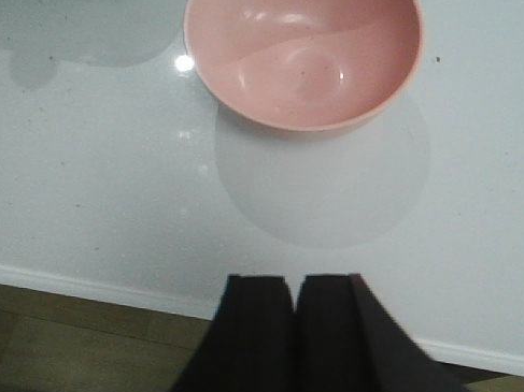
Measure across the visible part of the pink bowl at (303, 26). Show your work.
True size ≈ 13.5 cm
Edges: (184, 31), (421, 31)
Size in the image = 421 - 184 = 237 px
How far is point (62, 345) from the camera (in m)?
1.015
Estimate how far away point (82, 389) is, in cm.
98.7
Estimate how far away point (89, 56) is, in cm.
35.4
